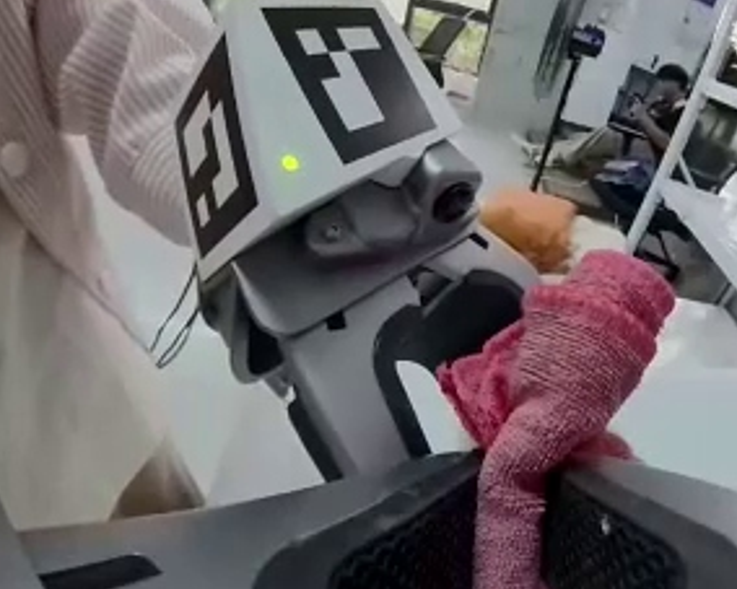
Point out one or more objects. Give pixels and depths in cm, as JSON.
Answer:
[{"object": "pink cloth", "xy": [535, 416], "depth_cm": 8.7}]

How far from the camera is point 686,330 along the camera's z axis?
1160mm

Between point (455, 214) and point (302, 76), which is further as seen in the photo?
point (455, 214)

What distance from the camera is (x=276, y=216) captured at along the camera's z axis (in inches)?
3.64

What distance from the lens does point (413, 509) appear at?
0.078 meters

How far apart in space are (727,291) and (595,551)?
184.8 centimetres

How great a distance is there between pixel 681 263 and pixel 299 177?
2.222 meters

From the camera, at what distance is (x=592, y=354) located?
3.25 inches

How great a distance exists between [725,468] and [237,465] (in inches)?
18.32

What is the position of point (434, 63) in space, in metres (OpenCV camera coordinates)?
(0.402, -1.741, 2.682)

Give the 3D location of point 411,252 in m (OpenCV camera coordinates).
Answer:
(0.015, -0.015, 0.142)

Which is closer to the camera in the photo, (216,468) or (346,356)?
(346,356)

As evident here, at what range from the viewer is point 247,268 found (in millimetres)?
115

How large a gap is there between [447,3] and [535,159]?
2.195 meters

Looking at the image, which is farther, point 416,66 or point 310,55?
point 416,66

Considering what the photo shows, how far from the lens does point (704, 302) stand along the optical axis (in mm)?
1341

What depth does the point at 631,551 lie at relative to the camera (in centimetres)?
5.7

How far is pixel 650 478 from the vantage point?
0.070 meters
